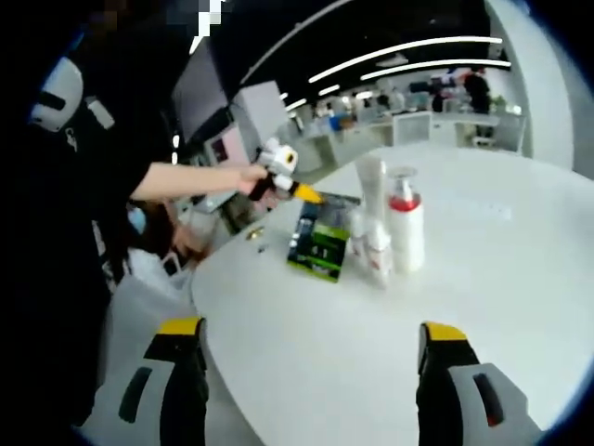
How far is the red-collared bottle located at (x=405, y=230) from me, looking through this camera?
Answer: It's roughly 0.246 meters from the lens.
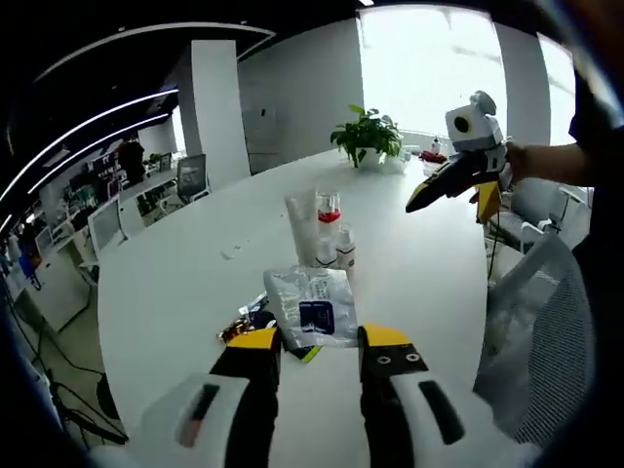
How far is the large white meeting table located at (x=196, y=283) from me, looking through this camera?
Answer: It's roughly 0.420 meters from the lens.
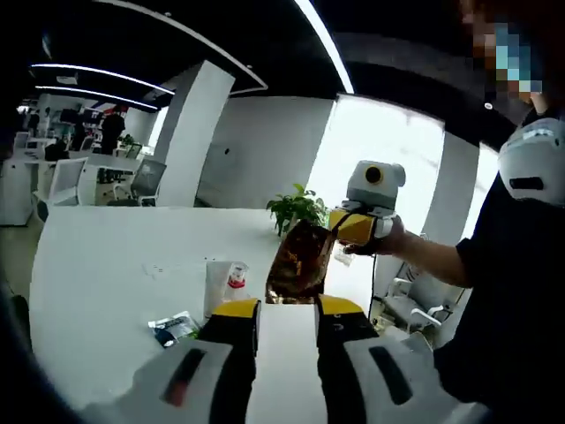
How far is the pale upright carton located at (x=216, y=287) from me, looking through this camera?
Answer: It's roughly 0.340 meters from the lens.
